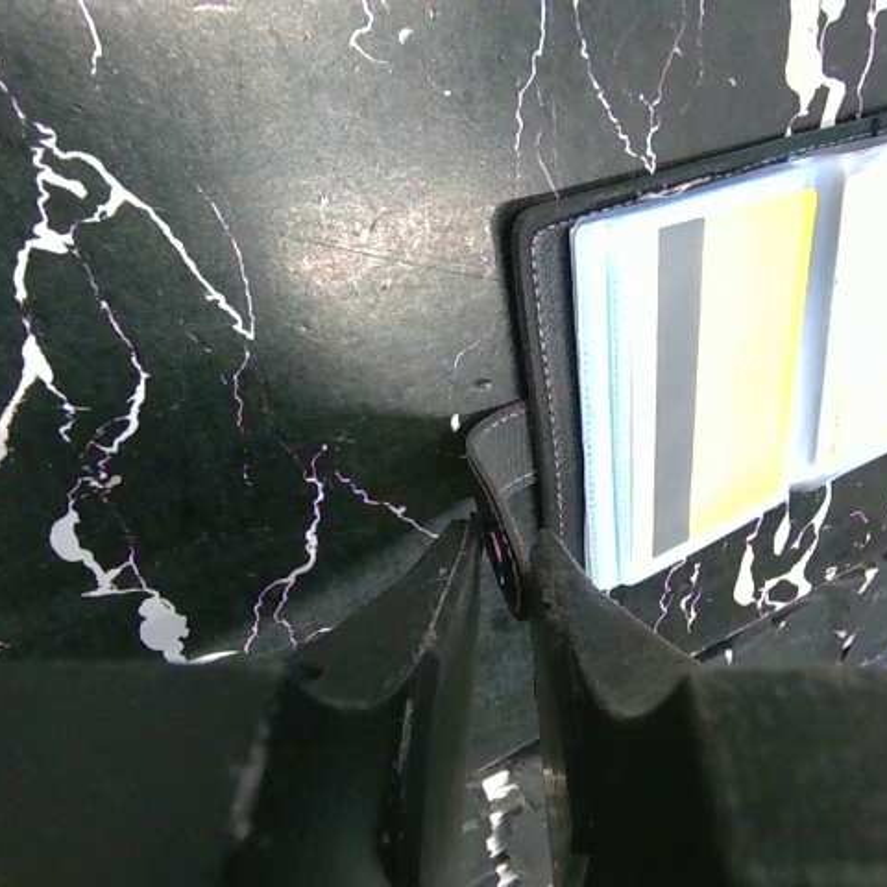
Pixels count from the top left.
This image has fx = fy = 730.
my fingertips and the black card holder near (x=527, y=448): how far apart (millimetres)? roughly 25 millimetres
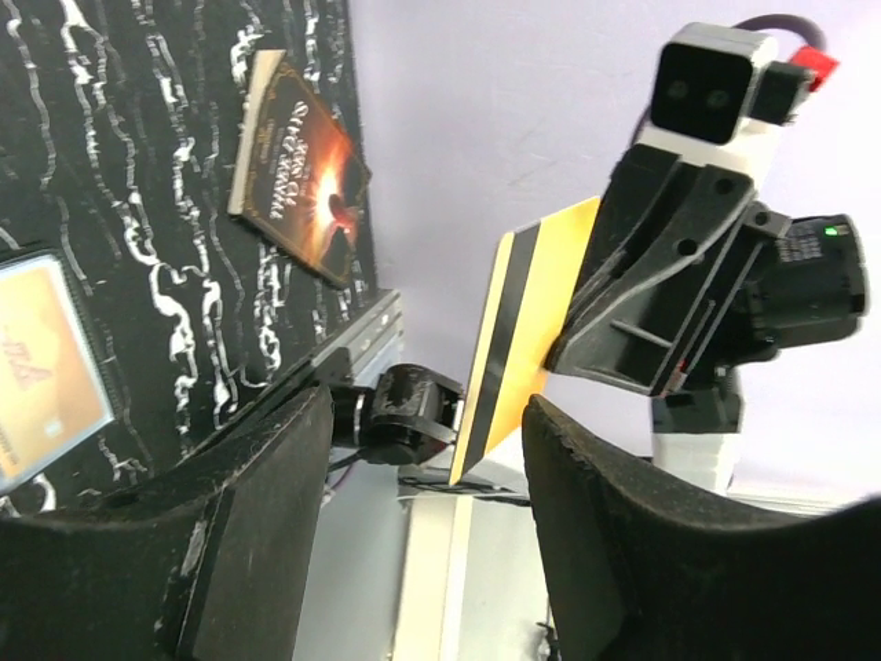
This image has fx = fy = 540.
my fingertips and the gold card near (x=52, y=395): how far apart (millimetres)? roughly 216 millimetres
